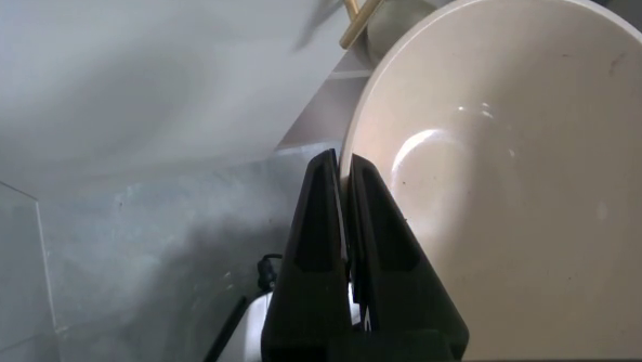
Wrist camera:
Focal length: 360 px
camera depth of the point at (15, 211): 22 in.
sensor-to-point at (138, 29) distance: 9 in.
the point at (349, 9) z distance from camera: 11 in.
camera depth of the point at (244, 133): 21 in.
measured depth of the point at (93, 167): 19 in.
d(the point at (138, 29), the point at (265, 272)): 17 in.
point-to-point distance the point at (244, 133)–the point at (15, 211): 16 in.
